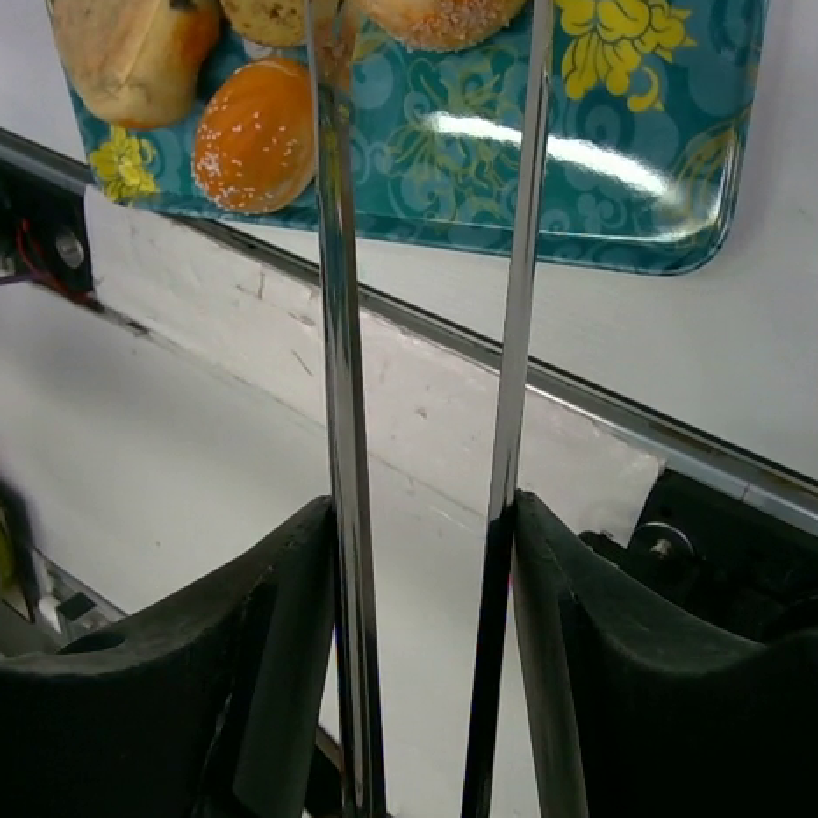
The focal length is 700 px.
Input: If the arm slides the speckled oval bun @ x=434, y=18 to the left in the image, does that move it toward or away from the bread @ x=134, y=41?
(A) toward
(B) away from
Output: (A) toward
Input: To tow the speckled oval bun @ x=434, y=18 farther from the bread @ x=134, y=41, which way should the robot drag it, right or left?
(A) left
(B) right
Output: (B) right
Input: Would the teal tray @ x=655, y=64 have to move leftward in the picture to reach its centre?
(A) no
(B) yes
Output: (B) yes
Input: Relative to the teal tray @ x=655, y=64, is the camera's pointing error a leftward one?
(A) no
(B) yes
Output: (B) yes
